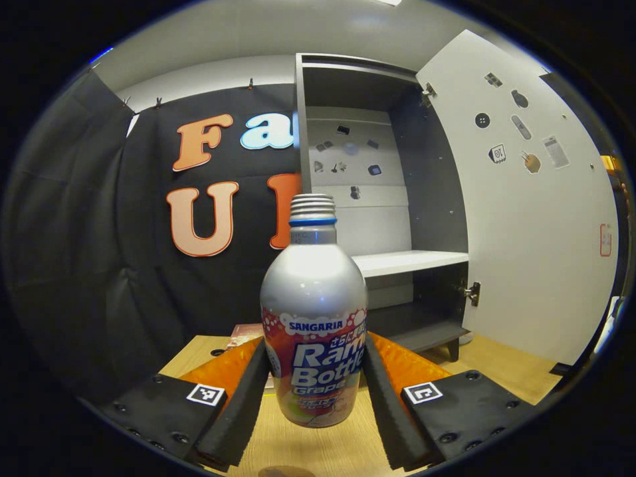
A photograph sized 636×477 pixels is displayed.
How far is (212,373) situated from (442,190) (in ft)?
1.94

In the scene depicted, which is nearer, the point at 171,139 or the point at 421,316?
the point at 421,316

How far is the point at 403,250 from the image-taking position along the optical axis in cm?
64.5

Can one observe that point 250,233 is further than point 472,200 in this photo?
Yes

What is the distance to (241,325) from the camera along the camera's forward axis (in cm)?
60.0

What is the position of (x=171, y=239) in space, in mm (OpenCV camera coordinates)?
(-578, 4, 693)

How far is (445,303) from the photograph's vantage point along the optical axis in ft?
1.57

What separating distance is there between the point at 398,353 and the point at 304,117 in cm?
41.3

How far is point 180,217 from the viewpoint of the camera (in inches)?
27.31

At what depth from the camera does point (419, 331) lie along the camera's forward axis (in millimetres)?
422

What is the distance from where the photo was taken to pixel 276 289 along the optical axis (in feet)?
0.33

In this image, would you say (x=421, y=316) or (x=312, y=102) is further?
(x=312, y=102)

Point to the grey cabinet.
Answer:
[421,198]

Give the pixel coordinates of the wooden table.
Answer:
(316,451)

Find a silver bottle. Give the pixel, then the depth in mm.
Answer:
[314, 318], 92 mm

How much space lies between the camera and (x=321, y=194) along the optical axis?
0.12 metres

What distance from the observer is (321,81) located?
1.497ft

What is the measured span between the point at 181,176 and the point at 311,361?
2.928 feet

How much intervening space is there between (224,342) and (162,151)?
0.96 m

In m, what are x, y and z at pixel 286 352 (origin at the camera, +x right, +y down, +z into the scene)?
(-0.017, 0.068, 0.096)
